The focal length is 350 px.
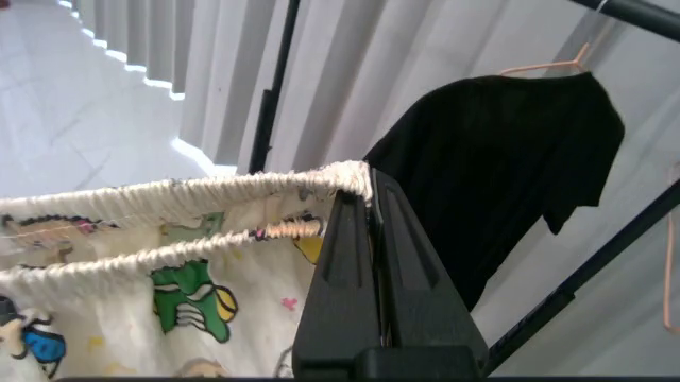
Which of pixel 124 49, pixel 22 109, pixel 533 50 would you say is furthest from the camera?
pixel 124 49

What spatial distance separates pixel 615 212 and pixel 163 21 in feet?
6.499

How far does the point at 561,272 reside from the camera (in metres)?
0.880

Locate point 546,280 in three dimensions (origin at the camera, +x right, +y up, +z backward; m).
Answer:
(0.564, -0.240, -0.912)

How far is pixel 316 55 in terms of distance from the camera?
3.781 feet

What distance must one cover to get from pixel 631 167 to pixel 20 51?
2.586 metres

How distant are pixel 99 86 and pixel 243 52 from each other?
3.010ft

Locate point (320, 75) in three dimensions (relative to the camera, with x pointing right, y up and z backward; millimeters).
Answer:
(-58, 394, -1158)

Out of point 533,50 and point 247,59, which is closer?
point 533,50

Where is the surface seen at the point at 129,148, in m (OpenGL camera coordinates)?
(-0.902, 0.190, -1.467)

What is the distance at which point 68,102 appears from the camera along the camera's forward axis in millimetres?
1566

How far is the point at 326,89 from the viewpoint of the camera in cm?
118.3

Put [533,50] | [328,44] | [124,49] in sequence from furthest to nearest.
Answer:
1. [124,49]
2. [328,44]
3. [533,50]

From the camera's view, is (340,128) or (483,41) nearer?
(483,41)

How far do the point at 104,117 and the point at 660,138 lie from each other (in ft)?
6.409

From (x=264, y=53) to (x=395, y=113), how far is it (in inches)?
24.39

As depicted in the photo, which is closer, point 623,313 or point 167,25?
point 623,313

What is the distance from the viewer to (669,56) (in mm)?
608

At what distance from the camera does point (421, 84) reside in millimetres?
963

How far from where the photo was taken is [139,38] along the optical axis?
183.7cm

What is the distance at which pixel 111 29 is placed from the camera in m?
1.952

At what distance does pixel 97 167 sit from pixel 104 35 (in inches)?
46.01

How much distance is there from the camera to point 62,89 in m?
1.619
